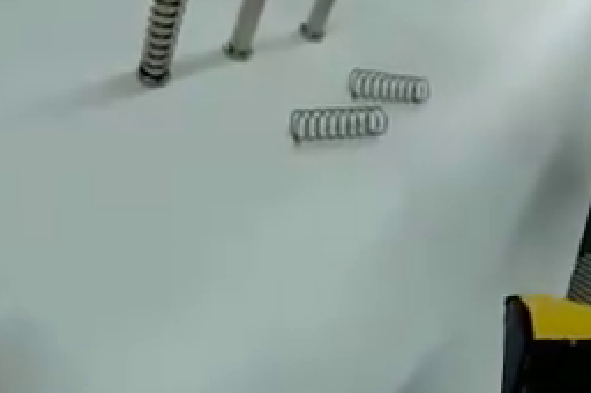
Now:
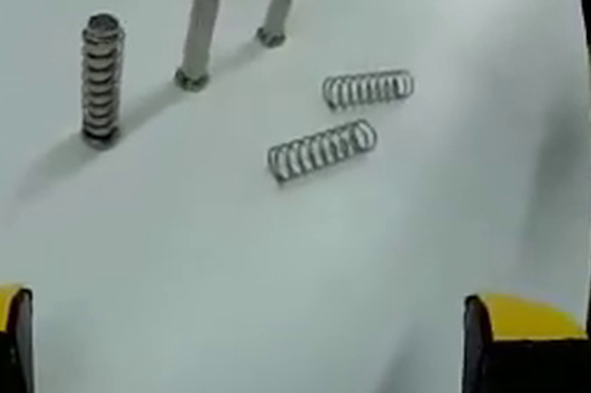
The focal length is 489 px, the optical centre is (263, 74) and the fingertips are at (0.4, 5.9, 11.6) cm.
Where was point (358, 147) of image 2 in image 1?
[370, 129]
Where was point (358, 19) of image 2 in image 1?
[395, 35]
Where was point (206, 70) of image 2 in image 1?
[251, 44]
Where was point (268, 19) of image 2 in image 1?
[312, 16]
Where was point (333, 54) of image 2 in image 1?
[365, 57]
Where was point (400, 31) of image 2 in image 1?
[429, 49]
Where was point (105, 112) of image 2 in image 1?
[162, 54]
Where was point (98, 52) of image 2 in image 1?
out of view
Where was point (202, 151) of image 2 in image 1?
[235, 106]
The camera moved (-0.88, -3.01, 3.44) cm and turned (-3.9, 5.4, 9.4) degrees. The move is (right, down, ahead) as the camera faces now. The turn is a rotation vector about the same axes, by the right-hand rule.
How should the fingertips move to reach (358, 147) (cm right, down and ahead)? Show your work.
Same point in image 1: (370, 129)
Lens distortion: small
With the camera's turn undone = (370, 129) rotated by (3.9, -5.4, -9.4) degrees = (327, 81)
Parallax in y = 81 - 147 = -66 px
Pixels from centre = 81 - 74 = 7 px
Depth = (focal length * move down - pixels from centre * move ahead) / parallax = (489 * (-3.01) - 7 * 3.44) / (-66) = (-1471.89 - 24.08) / (-66) = -1495.97 / (-66) = 22.7 cm
Right of the camera = (x - centre x) * depth / focal length = (358 - 263) * 22.7 / 489 = 4.4 cm
Down from the camera = (y - centre y) * depth / focal length = (147 - 74) * 22.7 / 489 = 3.4 cm
Offset = (right, down, depth) - fingertips = (4.4, 3.4, 22.7) - (0.4, 5.9, 11.6) = (4.0, -2.5, 11.1) cm
Between the fingers? no
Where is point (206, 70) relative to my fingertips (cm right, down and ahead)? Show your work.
Same point in image 1: (251, 44)
Lens distortion: small
With the camera's turn undone = (251, 44) rotated by (3.9, -5.4, -9.4) degrees = (197, 16)
Parallax in y = 16 - 70 = -54 px
Pixels from centre = 16 - 74 = -58 px
Depth = (focal length * move down - pixels from centre * move ahead) / parallax = (489 * (-3.01) - (-58) * 3.44) / (-54) = (-1471.89 - (-199.52)) / (-54) = -1272.37 / (-54) = 23.6 cm
Right of the camera = (x - centre x) * depth / focal length = (206 - 263) * 23.6 / 489 = -2.8 cm
Down from the camera = (y - centre y) * depth / focal length = (70 - 74) * 23.6 / 489 = -0.2 cm
Offset = (right, down, depth) - fingertips = (-2.8, -0.2, 23.6) - (0.4, 5.9, 11.6) = (-3.2, -6.1, 12.0) cm
Between the fingers? no
